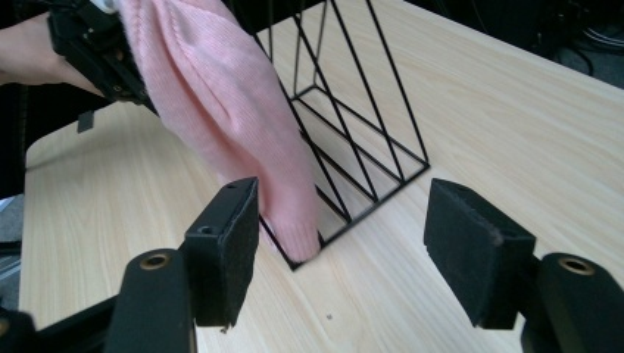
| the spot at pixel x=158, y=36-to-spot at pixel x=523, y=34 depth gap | 100.6 centimetres. |
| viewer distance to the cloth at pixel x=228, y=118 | 18.7 centimetres. |
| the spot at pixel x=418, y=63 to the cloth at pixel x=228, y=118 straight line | 30.6 centimetres. |
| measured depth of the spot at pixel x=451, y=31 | 43.7 centimetres. |
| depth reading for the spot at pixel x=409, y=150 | 31.8 centimetres. |
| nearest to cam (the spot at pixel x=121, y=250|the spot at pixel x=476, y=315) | The spot at pixel x=476, y=315. |
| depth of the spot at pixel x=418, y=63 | 40.6 centimetres. |
